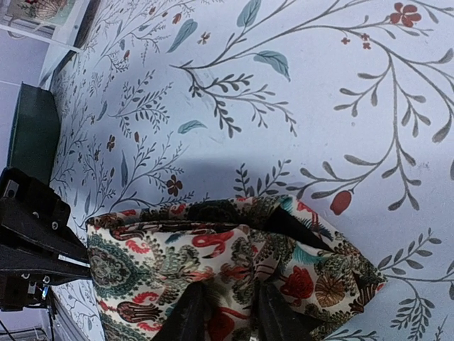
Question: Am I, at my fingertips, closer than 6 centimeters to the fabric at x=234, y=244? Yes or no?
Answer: Yes.

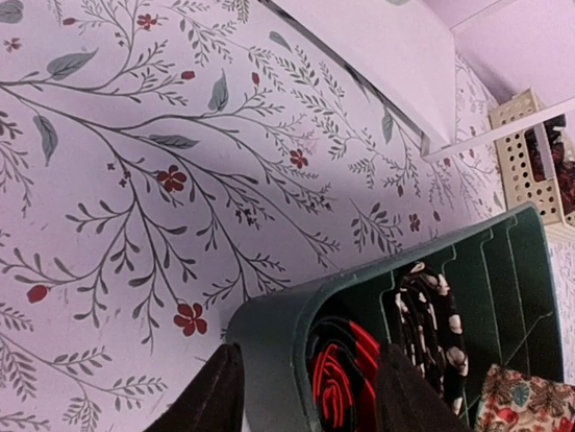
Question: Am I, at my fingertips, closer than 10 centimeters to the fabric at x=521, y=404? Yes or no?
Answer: No.

